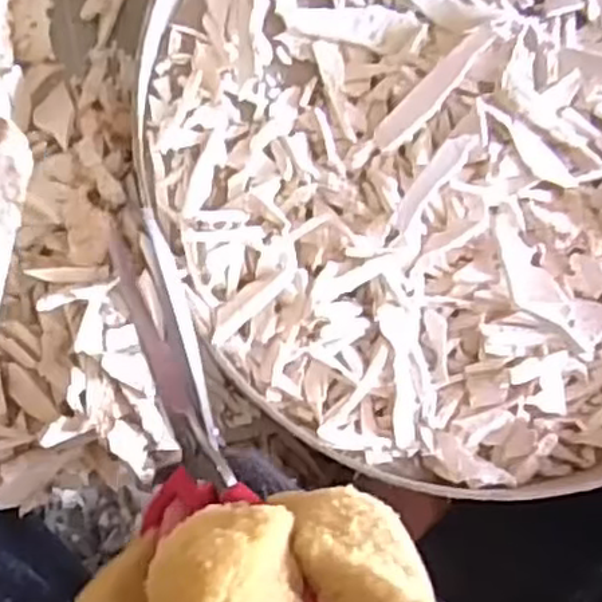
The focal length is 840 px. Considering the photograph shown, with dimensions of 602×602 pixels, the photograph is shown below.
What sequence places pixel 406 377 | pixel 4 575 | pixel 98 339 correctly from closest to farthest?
1. pixel 98 339
2. pixel 406 377
3. pixel 4 575

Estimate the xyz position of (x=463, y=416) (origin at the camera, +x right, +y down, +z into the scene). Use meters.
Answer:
(0.071, 0.051, 0.375)

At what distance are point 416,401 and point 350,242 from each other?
0.075 metres

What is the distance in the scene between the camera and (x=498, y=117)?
38.2 cm

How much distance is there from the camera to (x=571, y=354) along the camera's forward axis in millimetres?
382

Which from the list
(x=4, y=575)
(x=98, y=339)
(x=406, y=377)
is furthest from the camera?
(x=4, y=575)

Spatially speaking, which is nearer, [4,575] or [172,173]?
[172,173]

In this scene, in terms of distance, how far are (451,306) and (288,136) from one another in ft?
0.344

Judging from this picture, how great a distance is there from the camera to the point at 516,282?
1.233ft

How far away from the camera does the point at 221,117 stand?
0.381 m

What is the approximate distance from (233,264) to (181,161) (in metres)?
0.055

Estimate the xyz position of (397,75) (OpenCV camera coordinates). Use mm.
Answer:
(43, -101, 386)

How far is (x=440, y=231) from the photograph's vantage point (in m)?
0.378

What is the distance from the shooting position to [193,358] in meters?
0.266

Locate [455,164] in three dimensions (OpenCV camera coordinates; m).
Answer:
(0.067, -0.059, 0.375)

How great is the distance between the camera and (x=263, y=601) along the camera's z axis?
218 millimetres

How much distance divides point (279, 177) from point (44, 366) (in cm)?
13.2

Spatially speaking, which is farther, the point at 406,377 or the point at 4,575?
the point at 4,575

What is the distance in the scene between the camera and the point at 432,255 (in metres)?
0.379

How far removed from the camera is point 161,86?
378 millimetres

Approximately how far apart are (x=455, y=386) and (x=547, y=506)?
122 millimetres

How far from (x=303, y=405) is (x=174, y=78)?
6.20 inches
